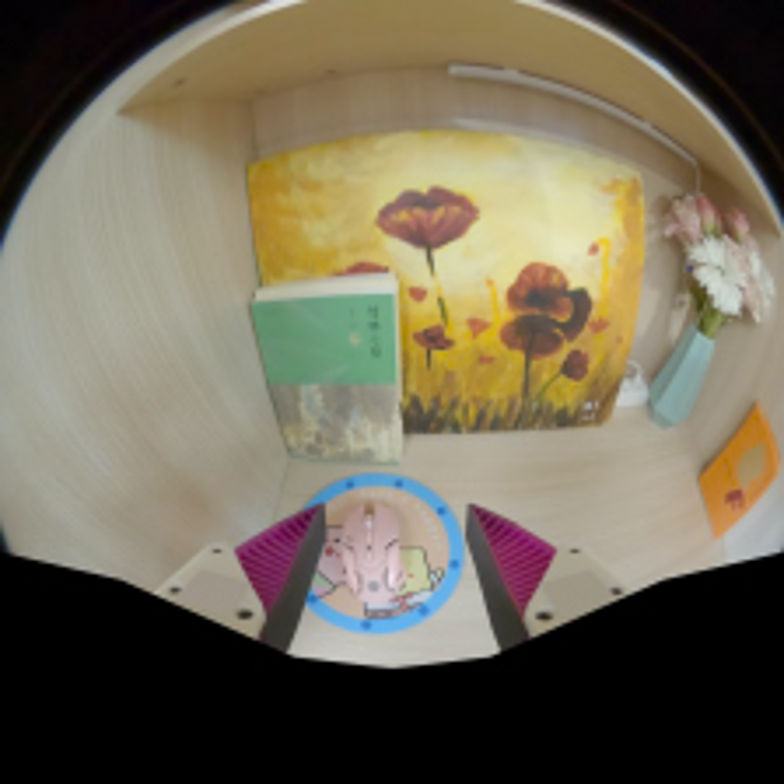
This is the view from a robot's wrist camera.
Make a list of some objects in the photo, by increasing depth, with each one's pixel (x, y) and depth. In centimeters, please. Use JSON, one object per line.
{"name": "yellow poppy painting", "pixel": [516, 260], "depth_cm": 30.1}
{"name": "pink toy", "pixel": [369, 530], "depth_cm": 32.0}
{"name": "blue round mat", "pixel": [456, 547], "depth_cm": 32.3}
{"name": "green book", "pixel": [327, 344], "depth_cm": 33.4}
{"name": "white plastic adapter", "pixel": [631, 390], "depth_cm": 42.3}

